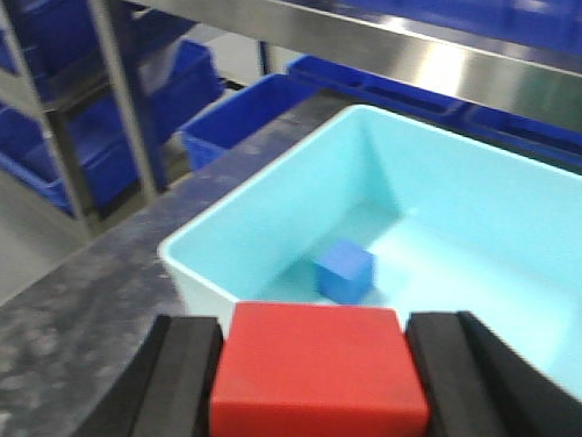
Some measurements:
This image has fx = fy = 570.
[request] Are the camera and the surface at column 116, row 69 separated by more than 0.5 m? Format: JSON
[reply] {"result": true}
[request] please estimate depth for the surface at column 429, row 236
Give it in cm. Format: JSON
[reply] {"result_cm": 50.2}
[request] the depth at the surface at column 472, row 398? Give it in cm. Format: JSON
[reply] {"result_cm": 9.3}
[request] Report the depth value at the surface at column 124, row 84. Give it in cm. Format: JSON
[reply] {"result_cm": 98.8}
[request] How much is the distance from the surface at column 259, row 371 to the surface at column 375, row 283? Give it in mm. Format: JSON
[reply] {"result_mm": 372}
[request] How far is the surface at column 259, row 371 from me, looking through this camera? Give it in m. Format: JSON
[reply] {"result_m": 0.099}
